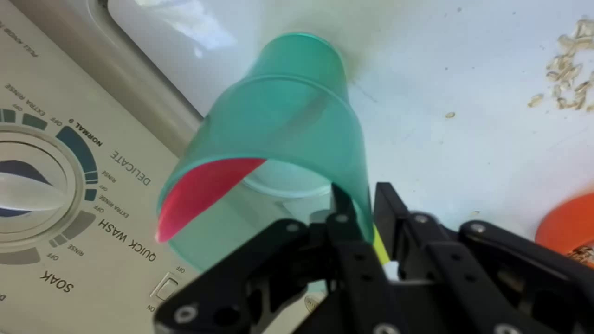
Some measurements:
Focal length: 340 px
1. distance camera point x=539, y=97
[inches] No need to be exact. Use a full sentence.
Measured from the camera, point x=539, y=97 is 9in away.
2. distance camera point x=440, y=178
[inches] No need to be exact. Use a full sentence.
Measured from the camera, point x=440, y=178 is 11in away.
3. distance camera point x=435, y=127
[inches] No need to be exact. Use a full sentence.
Measured from the camera, point x=435, y=127 is 10in away.
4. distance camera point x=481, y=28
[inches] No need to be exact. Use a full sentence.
Measured from the camera, point x=481, y=28 is 8in away.
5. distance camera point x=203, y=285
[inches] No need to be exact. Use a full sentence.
Measured from the camera, point x=203, y=285 is 4in away.
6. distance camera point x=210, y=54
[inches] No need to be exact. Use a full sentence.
Measured from the camera, point x=210, y=54 is 9in away.
